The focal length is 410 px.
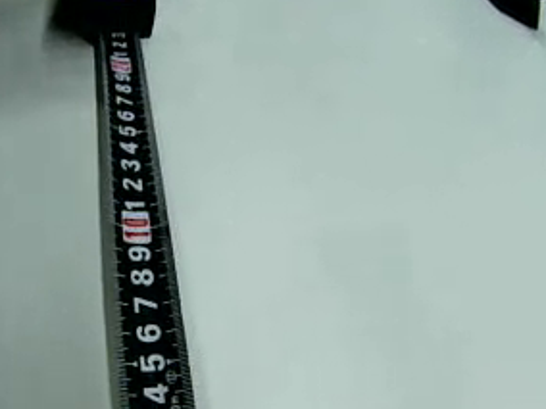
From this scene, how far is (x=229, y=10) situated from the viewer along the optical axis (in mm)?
249

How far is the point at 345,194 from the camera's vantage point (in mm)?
185

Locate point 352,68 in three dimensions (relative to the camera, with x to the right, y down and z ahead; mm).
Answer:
(52, -84, 238)

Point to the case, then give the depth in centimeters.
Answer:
(141, 2), 20.3 centimeters

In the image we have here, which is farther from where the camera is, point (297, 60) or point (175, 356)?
point (297, 60)

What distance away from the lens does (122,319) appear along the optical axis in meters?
0.115

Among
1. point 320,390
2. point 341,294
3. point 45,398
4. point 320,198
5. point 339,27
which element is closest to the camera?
point 45,398

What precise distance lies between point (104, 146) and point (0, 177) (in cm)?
5.2

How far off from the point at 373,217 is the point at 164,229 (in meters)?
0.094

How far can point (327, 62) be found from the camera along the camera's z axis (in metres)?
0.236

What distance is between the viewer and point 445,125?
232 millimetres

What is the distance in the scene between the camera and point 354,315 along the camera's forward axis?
0.155 meters

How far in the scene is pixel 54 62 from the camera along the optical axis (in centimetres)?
19.9

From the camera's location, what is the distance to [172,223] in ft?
0.519

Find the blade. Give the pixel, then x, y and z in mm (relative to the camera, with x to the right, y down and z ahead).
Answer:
(137, 256), at (-45, 17, 129)

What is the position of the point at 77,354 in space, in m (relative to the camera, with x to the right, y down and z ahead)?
(-0.067, 0.052, 0.123)

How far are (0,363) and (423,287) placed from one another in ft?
0.576

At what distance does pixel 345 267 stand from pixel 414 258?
0.120 ft

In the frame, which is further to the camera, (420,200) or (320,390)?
(420,200)
